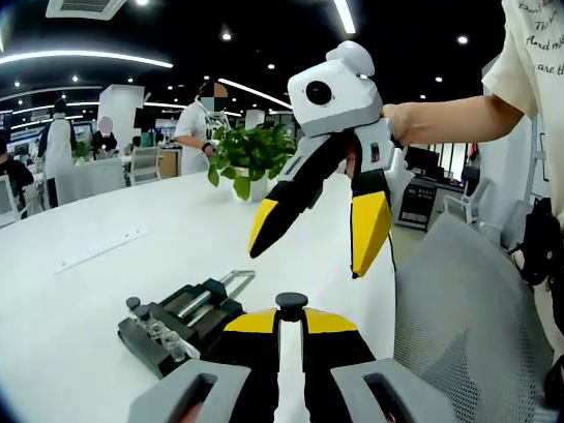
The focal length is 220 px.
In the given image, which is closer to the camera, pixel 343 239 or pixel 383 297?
pixel 383 297

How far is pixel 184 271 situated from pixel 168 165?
3.852m

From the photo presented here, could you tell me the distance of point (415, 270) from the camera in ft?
1.106

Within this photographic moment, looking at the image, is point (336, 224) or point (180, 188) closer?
point (336, 224)

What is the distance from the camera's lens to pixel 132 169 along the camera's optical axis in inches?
87.27

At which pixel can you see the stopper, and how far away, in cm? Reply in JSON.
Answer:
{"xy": [291, 304], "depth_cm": 11.7}

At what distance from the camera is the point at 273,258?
0.453 m

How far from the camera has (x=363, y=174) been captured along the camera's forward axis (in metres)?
0.141

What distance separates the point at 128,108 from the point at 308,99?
5.397 meters

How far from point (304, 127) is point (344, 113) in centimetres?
4.3

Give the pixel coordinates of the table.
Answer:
(41, 306)

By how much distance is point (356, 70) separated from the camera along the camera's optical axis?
158 millimetres

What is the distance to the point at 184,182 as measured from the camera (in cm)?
115.8

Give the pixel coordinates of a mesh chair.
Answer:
(465, 318)

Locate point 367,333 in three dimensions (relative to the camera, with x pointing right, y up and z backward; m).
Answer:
(0.119, -0.170, -0.254)

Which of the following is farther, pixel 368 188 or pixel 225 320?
pixel 225 320

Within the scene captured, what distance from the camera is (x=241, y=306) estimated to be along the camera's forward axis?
275 millimetres

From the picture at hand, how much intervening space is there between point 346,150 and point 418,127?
0.107 metres

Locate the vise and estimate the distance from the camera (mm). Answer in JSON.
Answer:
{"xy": [180, 322], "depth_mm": 209}

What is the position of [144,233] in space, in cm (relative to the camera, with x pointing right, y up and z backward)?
(-36.2, -5.5, -49.3)

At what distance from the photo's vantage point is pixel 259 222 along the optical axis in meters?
0.171
